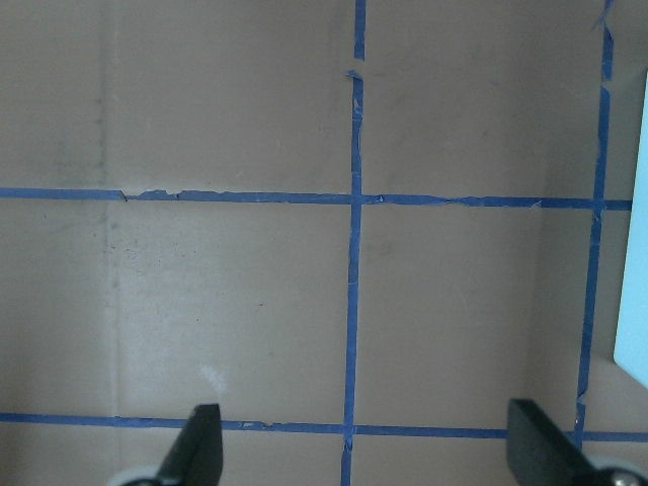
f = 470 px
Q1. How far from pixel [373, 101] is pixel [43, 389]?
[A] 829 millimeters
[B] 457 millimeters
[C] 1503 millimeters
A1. [B]

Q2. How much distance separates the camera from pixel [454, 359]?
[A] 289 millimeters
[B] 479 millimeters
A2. [B]

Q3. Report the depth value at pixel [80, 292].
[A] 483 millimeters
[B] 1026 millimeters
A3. [A]

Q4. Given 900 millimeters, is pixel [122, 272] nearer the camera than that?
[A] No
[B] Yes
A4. [B]

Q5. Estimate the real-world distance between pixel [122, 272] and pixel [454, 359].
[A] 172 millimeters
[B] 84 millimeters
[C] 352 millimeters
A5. [C]

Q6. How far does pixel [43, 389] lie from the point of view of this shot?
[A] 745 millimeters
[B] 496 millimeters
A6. [B]

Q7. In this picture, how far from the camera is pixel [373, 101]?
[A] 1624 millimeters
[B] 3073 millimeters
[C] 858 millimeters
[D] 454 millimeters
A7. [D]

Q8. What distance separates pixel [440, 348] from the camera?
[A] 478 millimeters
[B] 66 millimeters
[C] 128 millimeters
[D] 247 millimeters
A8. [A]

